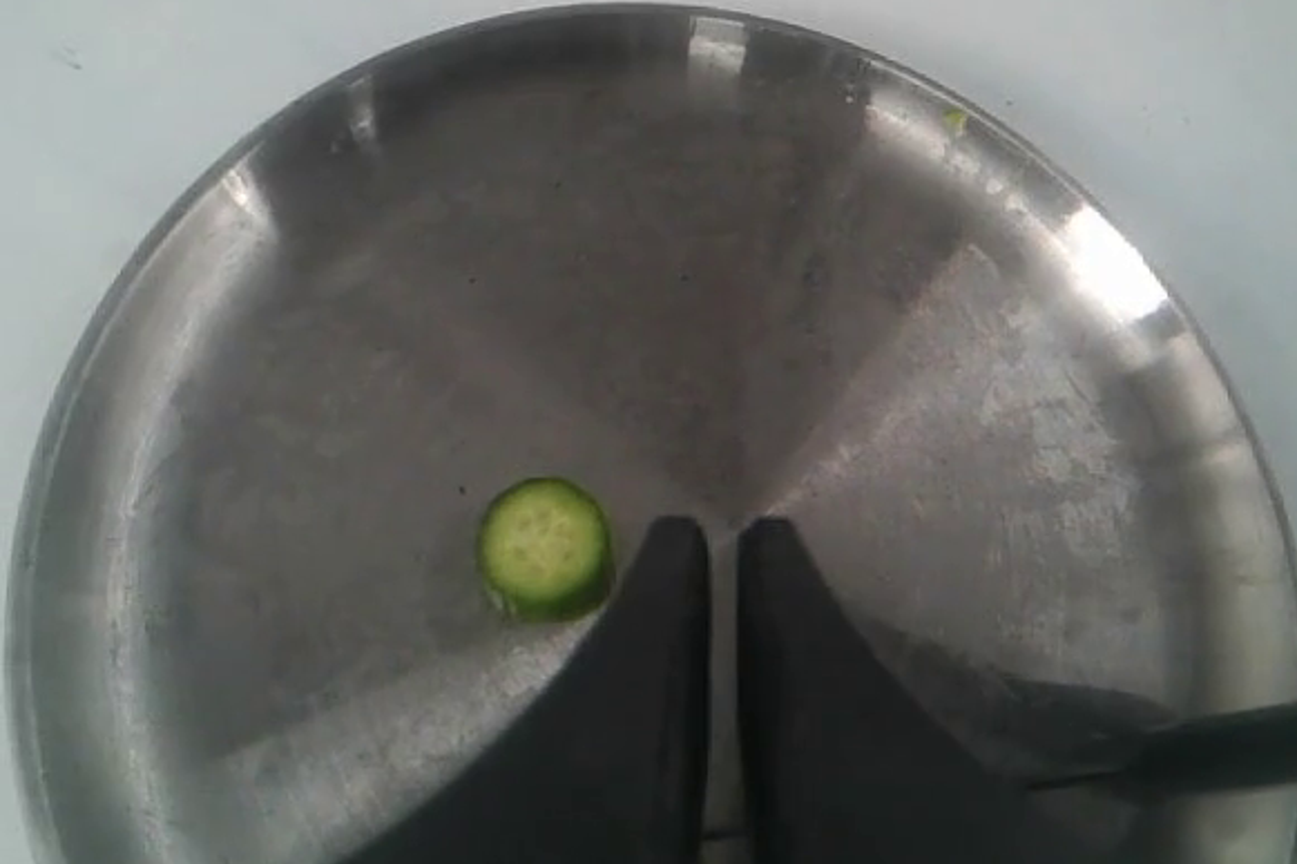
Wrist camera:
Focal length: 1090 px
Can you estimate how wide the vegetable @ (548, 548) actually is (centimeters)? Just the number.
2.6
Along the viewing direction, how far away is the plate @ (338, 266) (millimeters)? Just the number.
235
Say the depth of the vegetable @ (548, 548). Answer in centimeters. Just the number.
21.5
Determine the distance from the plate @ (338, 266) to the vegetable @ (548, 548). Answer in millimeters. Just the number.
76
